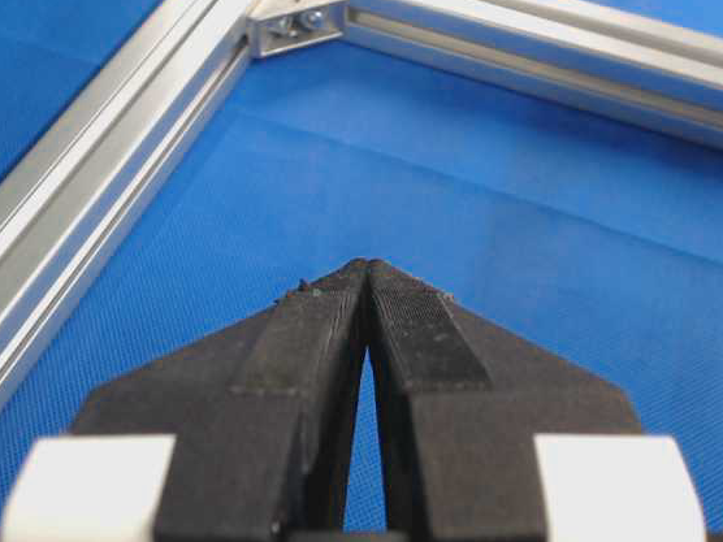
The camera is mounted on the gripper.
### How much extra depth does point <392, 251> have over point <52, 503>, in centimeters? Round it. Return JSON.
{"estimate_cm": 21}

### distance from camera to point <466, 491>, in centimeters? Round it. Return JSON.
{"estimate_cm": 7}

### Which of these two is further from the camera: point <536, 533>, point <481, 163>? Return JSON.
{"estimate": "point <481, 163>"}

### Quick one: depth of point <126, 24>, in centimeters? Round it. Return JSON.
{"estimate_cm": 33}

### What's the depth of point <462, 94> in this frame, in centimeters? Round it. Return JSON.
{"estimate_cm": 32}

